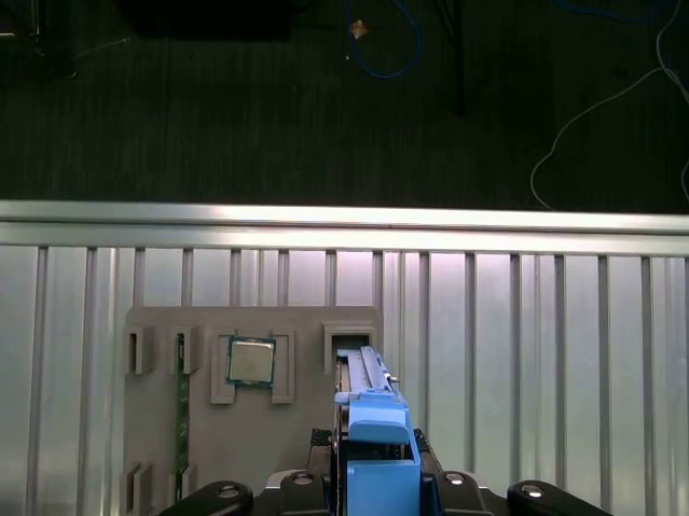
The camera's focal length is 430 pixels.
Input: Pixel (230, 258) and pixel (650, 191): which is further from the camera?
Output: Pixel (650, 191)
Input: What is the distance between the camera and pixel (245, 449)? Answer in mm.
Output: 337 mm
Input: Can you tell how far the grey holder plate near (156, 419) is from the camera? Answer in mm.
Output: 337 mm
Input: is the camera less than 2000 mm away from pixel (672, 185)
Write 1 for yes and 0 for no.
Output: 1
